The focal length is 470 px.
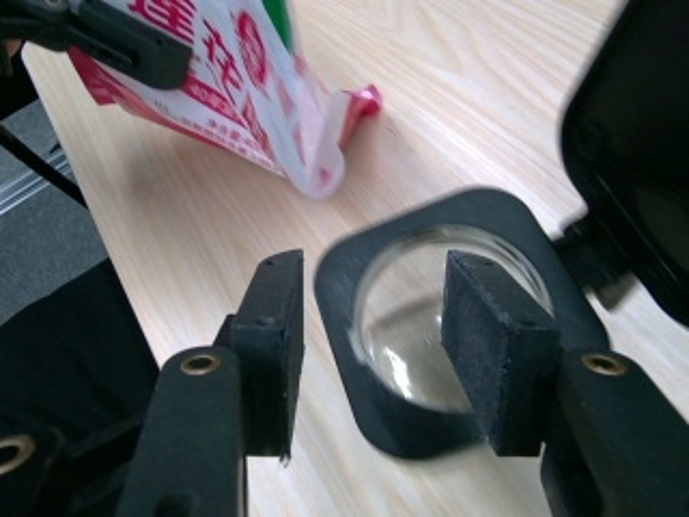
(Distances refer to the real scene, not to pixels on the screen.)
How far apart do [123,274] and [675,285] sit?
0.866ft

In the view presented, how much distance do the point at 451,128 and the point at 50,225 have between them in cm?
126.8

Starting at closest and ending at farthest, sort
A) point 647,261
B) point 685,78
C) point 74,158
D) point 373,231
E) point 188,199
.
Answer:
1. point 685,78
2. point 647,261
3. point 373,231
4. point 188,199
5. point 74,158

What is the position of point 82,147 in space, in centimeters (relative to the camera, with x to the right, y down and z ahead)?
(-18.6, -7.9, 32.7)

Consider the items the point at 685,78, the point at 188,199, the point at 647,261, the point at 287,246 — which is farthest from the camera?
the point at 188,199

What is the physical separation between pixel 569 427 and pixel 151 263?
0.25 meters

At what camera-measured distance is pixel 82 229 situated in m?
1.19

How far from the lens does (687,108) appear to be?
103 millimetres

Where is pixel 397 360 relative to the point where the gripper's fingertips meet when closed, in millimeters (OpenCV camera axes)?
(9, 24, 29)

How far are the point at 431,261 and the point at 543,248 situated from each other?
0.03m

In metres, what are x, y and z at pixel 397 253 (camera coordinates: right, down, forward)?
(0.017, -0.002, 0.154)

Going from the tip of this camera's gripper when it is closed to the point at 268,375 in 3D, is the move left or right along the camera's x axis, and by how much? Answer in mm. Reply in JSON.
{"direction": "left", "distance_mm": 19}

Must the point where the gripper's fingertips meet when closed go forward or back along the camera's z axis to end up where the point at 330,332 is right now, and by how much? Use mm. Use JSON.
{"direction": "forward", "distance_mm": 31}

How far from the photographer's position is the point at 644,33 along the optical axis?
10.7cm

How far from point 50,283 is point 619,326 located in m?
1.27

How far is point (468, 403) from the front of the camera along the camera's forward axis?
129 millimetres

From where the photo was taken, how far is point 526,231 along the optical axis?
5.74 inches

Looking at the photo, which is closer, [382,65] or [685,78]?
[685,78]

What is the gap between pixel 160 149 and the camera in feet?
1.02

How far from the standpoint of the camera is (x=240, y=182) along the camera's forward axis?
28.5 centimetres

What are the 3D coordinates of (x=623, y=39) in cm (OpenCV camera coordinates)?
(6.7, -5.2, 11.2)

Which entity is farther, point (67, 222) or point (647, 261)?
point (67, 222)

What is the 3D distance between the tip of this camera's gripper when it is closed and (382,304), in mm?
39

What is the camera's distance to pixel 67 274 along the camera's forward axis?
3.749ft

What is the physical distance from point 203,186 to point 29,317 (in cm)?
21.5

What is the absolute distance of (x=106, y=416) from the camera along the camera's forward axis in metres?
0.33
